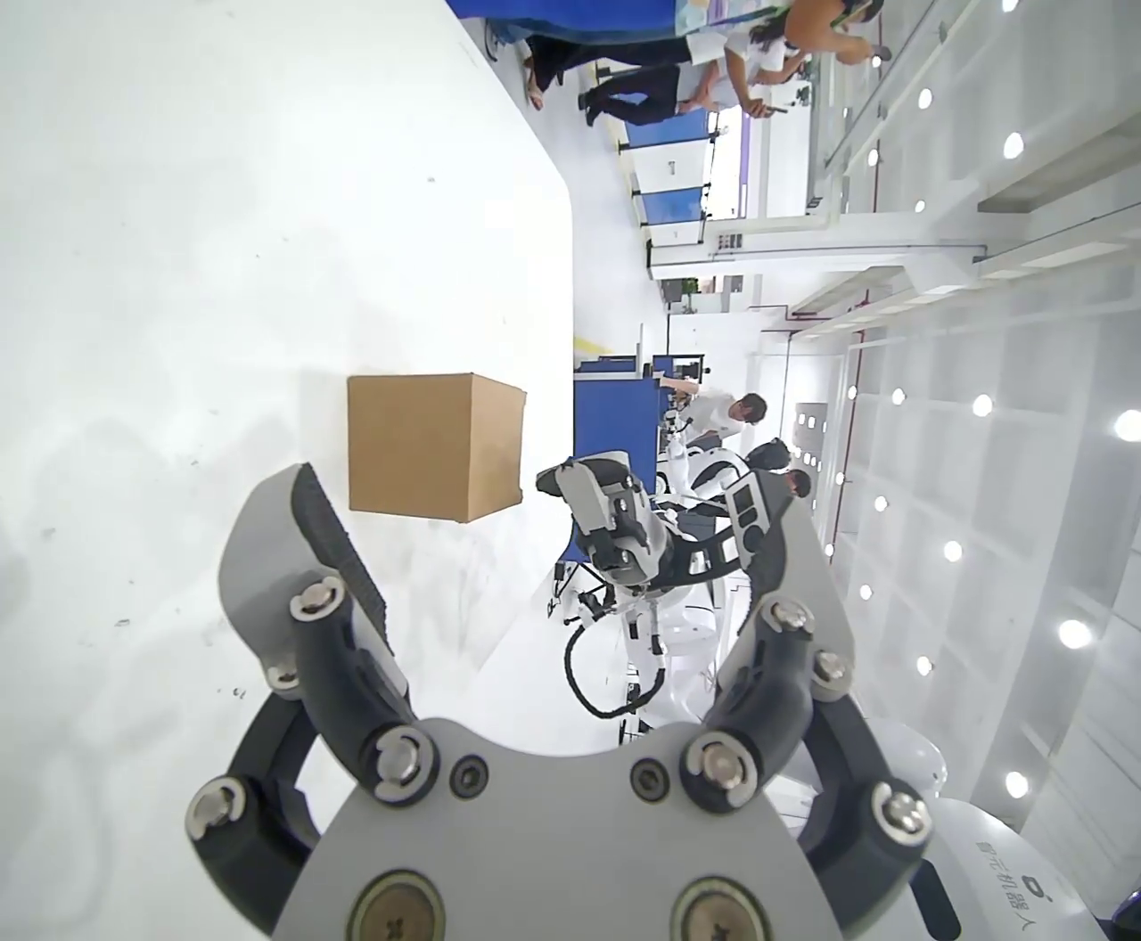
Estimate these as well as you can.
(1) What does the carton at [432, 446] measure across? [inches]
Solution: Somewhere near 4.2 in.
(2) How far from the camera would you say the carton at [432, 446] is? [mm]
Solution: Estimated at 237 mm.
